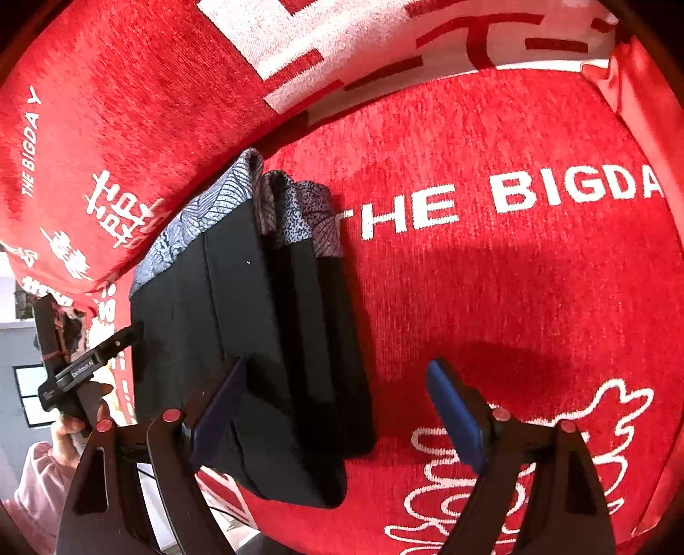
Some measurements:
the surface at (454, 258) ↔ the surface at (450, 293) distance (m): 0.018
the surface at (450, 293) z-depth (m): 0.129
the surface at (530, 331) distance from lens (m): 0.104
further back: the surface at (381, 480) or the surface at (300, 116): surface at (300, 116)
depth at the surface at (262, 105) (m): 0.155
the surface at (454, 258) camera depth (m): 0.129
the surface at (349, 74) range from camera (m): 0.141
